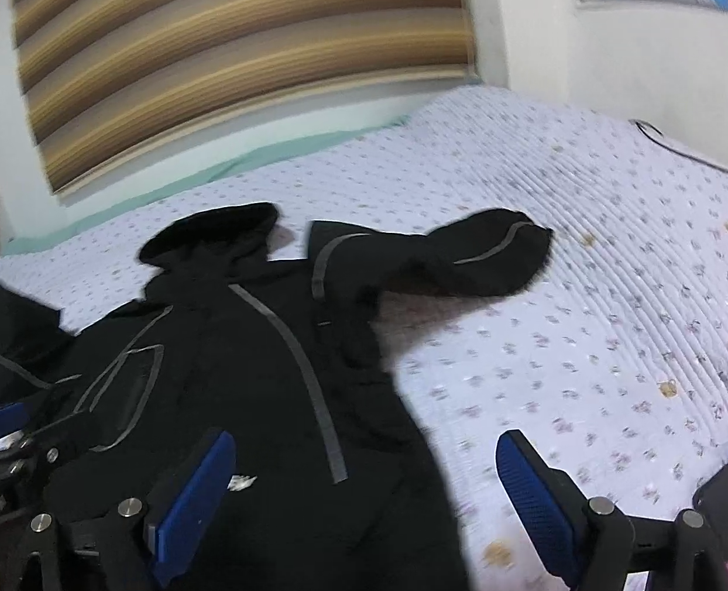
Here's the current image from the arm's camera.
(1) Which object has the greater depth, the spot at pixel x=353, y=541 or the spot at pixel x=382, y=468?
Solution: the spot at pixel x=382, y=468
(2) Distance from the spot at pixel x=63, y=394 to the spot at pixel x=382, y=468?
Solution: 46 cm
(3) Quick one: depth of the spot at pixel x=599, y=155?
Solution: 43 cm
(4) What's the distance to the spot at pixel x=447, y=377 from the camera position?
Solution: 31 cm
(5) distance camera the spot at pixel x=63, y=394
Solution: 36 cm
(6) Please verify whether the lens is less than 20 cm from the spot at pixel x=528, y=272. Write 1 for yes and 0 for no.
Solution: 0
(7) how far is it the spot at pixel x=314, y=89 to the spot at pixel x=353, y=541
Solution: 101 cm
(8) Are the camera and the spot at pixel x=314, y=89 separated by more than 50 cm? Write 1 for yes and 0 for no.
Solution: 1
